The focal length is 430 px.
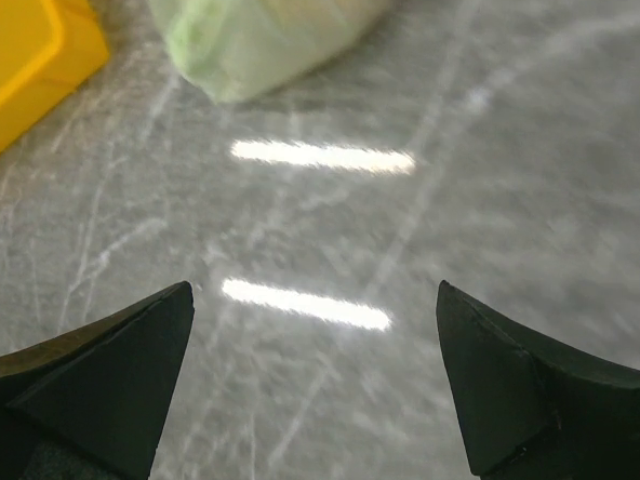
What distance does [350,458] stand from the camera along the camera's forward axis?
1.163ft

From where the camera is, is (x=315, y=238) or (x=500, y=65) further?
(x=315, y=238)

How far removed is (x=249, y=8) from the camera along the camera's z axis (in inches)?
10.05

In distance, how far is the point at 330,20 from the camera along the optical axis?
0.923 feet

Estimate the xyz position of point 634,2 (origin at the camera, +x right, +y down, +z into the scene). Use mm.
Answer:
(191, -144, 253)

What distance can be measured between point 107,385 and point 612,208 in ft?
0.97

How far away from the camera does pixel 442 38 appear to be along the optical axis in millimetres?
296

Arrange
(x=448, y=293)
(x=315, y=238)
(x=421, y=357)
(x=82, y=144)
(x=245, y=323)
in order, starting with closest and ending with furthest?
1. (x=448, y=293)
2. (x=421, y=357)
3. (x=315, y=238)
4. (x=245, y=323)
5. (x=82, y=144)

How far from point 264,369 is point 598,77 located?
0.33 meters

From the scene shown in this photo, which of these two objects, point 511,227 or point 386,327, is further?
point 386,327

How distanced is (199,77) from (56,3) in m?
0.15

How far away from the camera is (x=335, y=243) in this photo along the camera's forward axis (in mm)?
341

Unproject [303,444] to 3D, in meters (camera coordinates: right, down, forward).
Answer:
(-0.015, 0.180, 0.371)

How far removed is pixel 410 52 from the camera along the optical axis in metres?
0.30

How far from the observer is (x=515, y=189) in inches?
11.32

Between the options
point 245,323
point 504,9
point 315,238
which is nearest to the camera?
point 504,9

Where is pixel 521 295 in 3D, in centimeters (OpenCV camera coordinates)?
(14.1, 3.9, 29.2)

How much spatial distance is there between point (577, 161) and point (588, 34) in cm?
8.0

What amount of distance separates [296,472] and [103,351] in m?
0.34

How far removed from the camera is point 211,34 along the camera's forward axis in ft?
0.92

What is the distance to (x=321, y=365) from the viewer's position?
356mm

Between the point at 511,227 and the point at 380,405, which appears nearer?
the point at 511,227

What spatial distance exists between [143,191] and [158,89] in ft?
0.32
